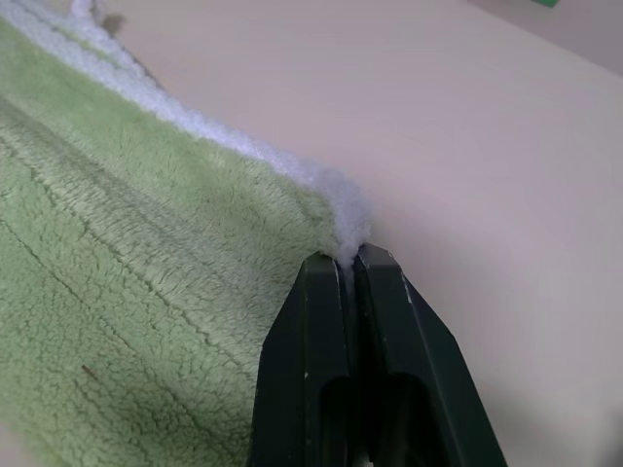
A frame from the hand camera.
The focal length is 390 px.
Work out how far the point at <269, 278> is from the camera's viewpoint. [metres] 0.093 metres from the camera.
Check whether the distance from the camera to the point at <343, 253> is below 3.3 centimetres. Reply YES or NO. NO
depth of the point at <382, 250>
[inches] Approximately 3.2 inches.
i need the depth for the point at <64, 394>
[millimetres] I'd estimate 80 millimetres.
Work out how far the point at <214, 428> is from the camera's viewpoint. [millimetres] Depth: 76 millimetres.
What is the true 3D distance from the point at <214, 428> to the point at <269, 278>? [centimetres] Looks like 3.4 centimetres.
